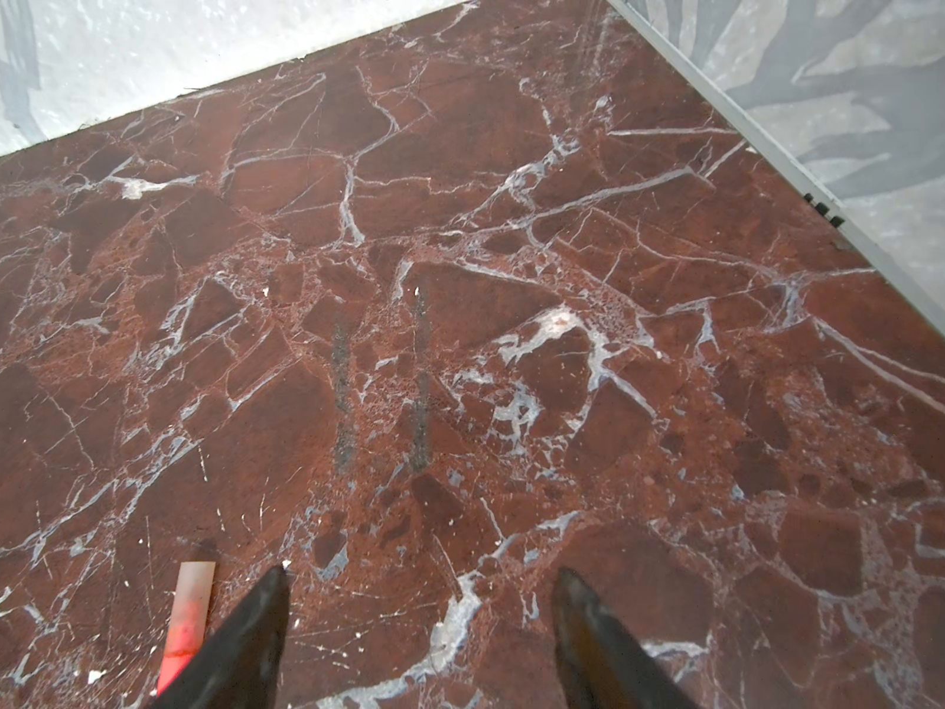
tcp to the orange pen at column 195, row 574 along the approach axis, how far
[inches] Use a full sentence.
The orange pen at column 195, row 574 lies ahead of the gripper tips, along the gripper axis, by 2.6 inches.

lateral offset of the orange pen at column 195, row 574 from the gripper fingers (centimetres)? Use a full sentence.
The TCP must translate sideways to align with the orange pen at column 195, row 574, by 10.4 centimetres left.

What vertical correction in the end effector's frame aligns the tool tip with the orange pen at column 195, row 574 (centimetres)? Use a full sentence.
For the arm to point straight at the orange pen at column 195, row 574, its up/down shift in the end effector's frame is 8.6 centimetres down.

